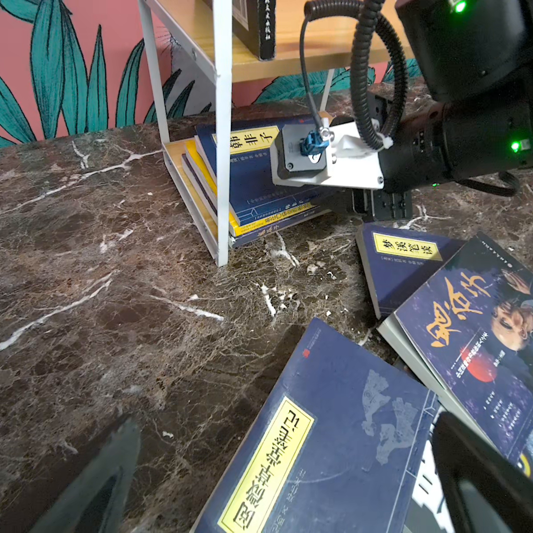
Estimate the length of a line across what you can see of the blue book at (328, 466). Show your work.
Real span ≈ 12.9 cm
Edge pixels: (253, 423), (406, 512)
Apparent span = √((406 - 253)² + (512 - 423)²) = 177 px
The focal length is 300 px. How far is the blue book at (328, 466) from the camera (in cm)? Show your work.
Depth = focal length · real span / apparent span = 300 · 12.9 / 177 = 21.9 cm
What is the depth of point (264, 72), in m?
0.220
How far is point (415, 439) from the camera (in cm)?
24.9
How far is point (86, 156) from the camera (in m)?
0.446
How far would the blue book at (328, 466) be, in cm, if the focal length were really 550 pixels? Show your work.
Depth = focal length · real span / apparent span = 550 · 12.9 / 177 = 40.1 cm
